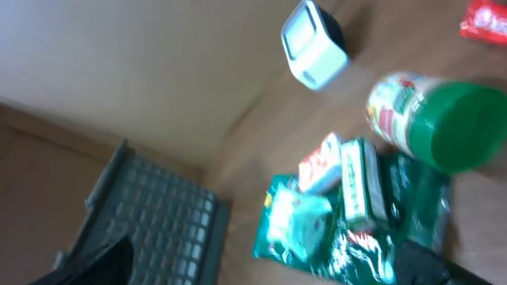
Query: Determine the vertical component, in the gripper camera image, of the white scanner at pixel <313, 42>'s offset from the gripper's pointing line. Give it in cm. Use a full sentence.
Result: In the wrist view, the vertical jog that puts the tool tip in line with the white scanner at pixel <313, 42> is 4.7 cm up.
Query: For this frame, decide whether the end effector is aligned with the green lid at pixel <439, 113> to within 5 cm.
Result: Nope.
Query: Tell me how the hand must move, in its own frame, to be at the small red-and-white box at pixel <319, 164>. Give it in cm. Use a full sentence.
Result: Move 6.7 cm to the right, 8.7 cm down and 23.2 cm forward.
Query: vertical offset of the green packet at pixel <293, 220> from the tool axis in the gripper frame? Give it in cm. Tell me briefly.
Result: Go 14.4 cm down.
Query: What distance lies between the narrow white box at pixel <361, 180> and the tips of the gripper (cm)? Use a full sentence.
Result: The separation between the fingertips and the narrow white box at pixel <361, 180> measures 19.8 cm.
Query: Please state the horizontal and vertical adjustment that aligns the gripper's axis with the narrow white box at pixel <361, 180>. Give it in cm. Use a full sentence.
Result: The gripper should go 9.4 cm to the right and 6.7 cm down.
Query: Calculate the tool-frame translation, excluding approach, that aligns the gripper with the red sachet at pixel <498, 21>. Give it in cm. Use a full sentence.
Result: The in-plane displacement between the gripper axis and the red sachet at pixel <498, 21> amounts to 19.7 cm to the right and 7.5 cm up.
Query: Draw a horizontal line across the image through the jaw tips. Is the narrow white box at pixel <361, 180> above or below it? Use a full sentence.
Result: In the image, the narrow white box at pixel <361, 180> is above the jaw tips.
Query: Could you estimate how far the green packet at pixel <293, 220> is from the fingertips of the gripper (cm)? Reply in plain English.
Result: Straight-line range from the fingertips to the green packet at pixel <293, 220>: 24.4 cm.
